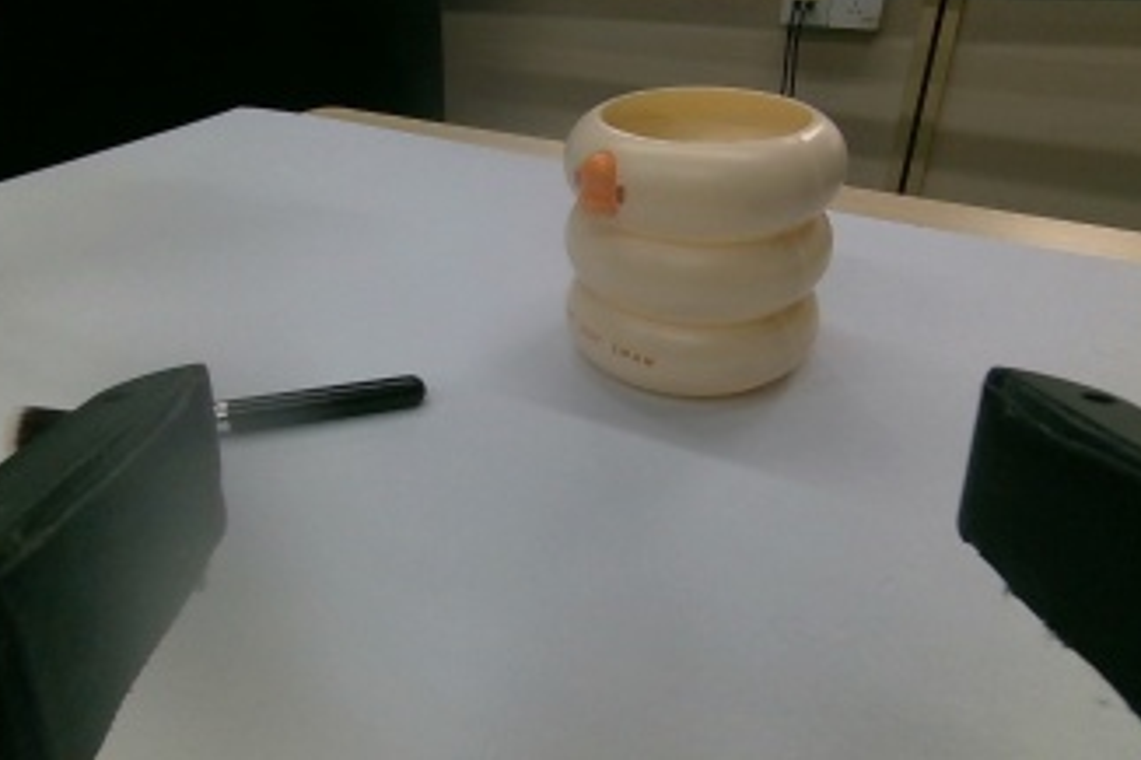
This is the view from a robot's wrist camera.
larger camera distance the makeup brush at column 390, row 394 or the cup: the makeup brush
width (the cup): 3.7 in
the cup at column 705, row 166 to the makeup brush at column 390, row 394 dist: 5.6 in
